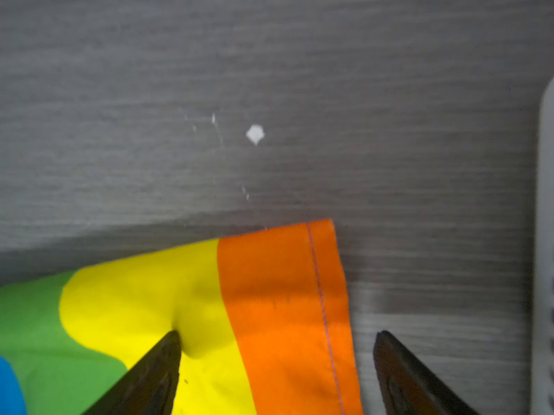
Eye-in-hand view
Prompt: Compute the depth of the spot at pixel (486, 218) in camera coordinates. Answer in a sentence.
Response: Seen from the camera, the spot at pixel (486, 218) lies at a depth of 94 mm.

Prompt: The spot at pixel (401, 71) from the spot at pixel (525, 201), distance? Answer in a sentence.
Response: The distance separating the spot at pixel (401, 71) and the spot at pixel (525, 201) is roughly 71 mm.

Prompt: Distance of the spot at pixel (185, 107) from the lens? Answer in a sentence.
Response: Measured from the camera, the spot at pixel (185, 107) is 104 mm away.

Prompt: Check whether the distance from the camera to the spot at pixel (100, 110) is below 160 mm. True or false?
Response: true

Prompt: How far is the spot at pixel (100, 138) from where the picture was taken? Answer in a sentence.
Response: The estimated depth of the spot at pixel (100, 138) from the camera is 110 mm.

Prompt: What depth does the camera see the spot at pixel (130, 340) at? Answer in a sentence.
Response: Relative to the camera, the spot at pixel (130, 340) sits at a depth of 100 mm.

